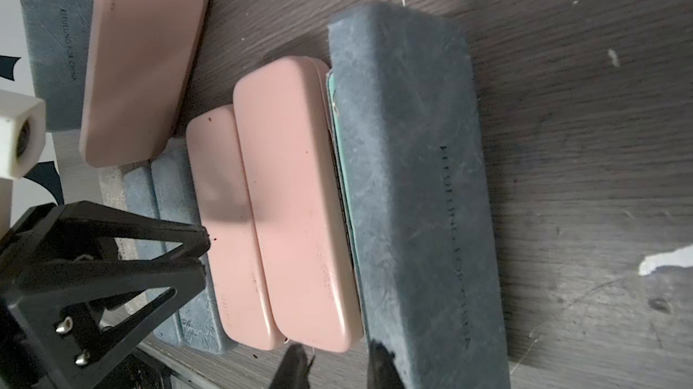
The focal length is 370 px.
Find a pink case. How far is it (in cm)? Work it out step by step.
Position in the image: (281, 96)
Endpoints: (277, 60), (315, 347)
Size in pixels = sqrt((315 - 277)^2 + (347 - 60)^2) = 290 px
Physical size: about 16.2 cm
Depth = focal length * physical size / size in pixels = 370 * 16.2 / 290 = 20.7 cm
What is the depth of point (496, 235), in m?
0.174
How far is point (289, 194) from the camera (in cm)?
22.1
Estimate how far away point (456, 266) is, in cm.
13.0
